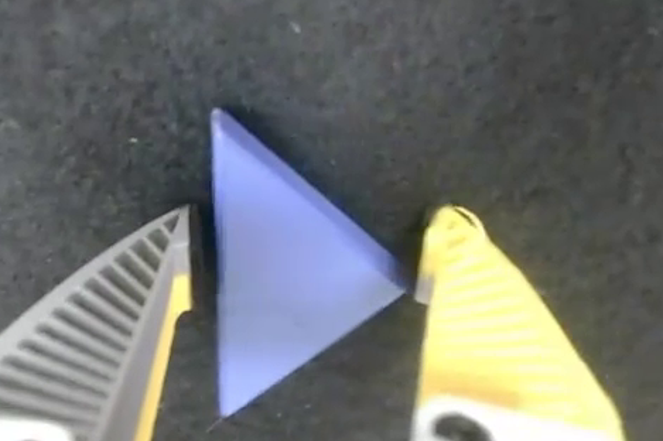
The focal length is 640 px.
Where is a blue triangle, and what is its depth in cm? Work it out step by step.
Pixel: (306, 276)
Edges: (219, 262), (391, 257)
Apparent size = sqrt((391 - 219)**2 + (262 - 257)**2) = 172 px
Actual size ~ 3.1 cm
Distance = focal length * actual size / apparent size = 640 * 3.1 / 172 = 11.5 cm
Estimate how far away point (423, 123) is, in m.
0.106
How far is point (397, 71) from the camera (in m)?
0.101
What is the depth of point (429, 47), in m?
0.099
